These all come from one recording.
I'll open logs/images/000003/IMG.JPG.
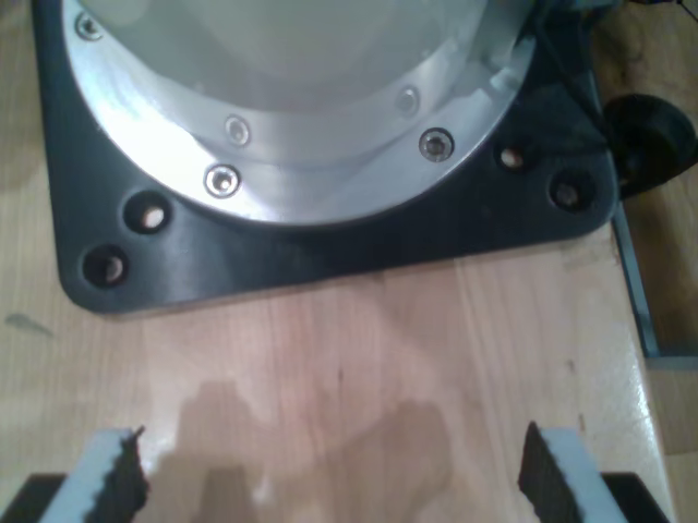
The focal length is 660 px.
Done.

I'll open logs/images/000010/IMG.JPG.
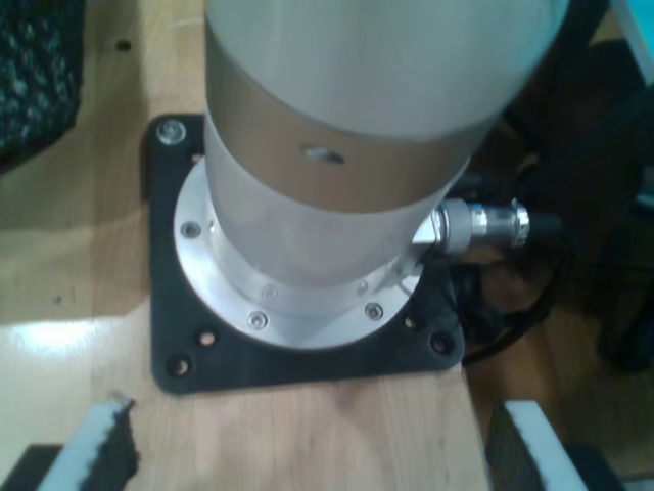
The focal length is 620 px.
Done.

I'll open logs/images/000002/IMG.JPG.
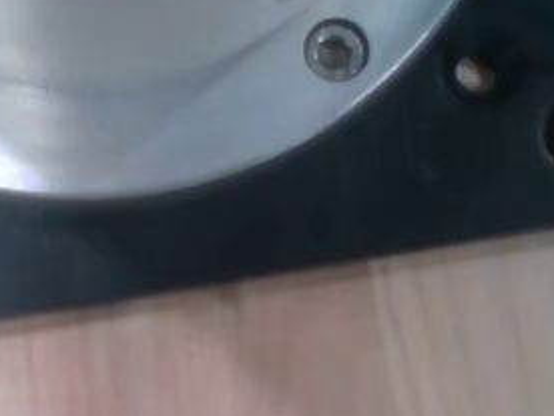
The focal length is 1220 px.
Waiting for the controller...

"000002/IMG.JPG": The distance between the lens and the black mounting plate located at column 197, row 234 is 0.17 m.
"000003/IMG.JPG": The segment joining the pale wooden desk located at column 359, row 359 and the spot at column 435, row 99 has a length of 0.07 m.
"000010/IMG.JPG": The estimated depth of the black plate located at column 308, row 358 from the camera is 0.28 m.
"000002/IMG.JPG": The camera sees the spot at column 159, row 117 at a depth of 0.16 m.
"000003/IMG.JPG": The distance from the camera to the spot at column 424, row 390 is 0.17 m.
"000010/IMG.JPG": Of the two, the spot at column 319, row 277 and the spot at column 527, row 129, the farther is the spot at column 527, row 129.
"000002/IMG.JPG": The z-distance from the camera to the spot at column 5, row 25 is 0.16 m.
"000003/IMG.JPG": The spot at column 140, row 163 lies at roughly 0.17 m from the camera.
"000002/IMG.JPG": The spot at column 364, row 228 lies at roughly 0.17 m from the camera.
